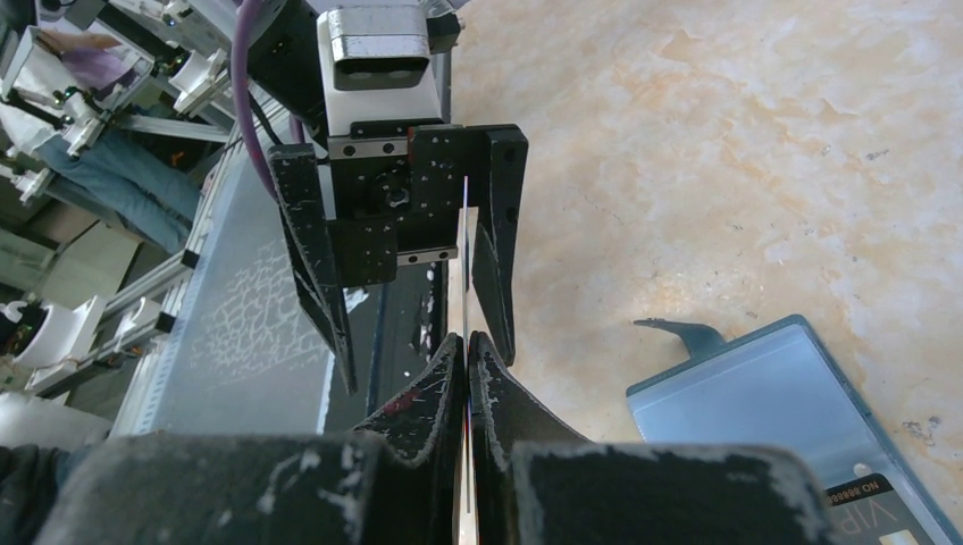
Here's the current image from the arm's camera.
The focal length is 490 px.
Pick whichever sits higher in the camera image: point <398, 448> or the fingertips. The fingertips.
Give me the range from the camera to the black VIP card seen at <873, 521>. About 199 mm.
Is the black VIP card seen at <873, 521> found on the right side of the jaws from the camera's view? Yes.
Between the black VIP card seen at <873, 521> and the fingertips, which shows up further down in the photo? The black VIP card seen at <873, 521>.
